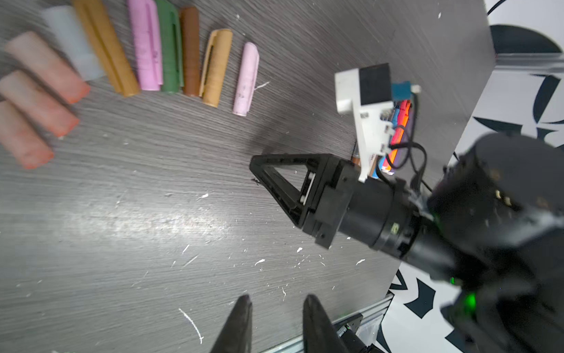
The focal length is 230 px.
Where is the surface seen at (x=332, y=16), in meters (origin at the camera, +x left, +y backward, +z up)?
(-0.055, -0.257, 0.164)

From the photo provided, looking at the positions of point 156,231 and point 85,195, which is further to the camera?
point 156,231

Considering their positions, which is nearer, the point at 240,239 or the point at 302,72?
the point at 302,72

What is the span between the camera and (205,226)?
0.243 metres

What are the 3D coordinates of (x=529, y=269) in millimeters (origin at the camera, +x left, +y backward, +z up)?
(-148, -142, -52)

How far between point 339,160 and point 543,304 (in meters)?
0.161

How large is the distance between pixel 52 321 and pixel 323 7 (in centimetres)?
37.0

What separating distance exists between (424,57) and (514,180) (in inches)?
13.93

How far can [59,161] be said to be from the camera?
15.4 centimetres

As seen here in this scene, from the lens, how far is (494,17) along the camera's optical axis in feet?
1.797

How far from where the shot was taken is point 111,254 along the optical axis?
0.636 ft

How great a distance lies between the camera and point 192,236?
0.238 m

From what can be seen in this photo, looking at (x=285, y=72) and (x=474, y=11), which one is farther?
(x=474, y=11)

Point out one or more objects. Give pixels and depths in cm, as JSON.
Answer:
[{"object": "pale pink pen cap", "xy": [246, 78], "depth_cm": 21.1}, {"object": "tiny yellowish sticker", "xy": [394, 227], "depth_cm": 19.0}]

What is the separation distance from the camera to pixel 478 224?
0.468ft

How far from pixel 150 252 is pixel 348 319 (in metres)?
0.563

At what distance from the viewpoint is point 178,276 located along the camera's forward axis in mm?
242

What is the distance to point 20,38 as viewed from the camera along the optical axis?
0.392 ft
